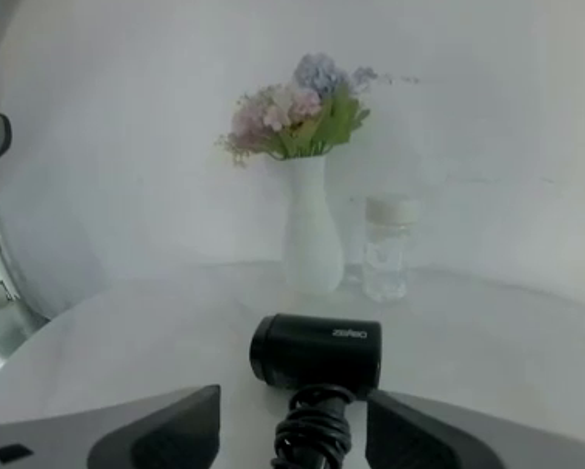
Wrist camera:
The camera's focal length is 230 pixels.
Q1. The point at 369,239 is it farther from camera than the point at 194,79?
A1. no

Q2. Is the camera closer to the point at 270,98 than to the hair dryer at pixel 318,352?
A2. no

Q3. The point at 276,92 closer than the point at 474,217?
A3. yes

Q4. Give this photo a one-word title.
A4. Tabletop

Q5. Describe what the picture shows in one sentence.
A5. A black cylindrical device with a cord wrapped around its handle lies between two dark gripper fingers on a round white table, with a white vase of pink and blue flowers and a clear jar with a pale lid behind it.

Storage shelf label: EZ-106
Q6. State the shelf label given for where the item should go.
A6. The item should go to shelf EZ-106.

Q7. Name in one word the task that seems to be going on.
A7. Grasping

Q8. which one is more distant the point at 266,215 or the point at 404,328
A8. the point at 266,215

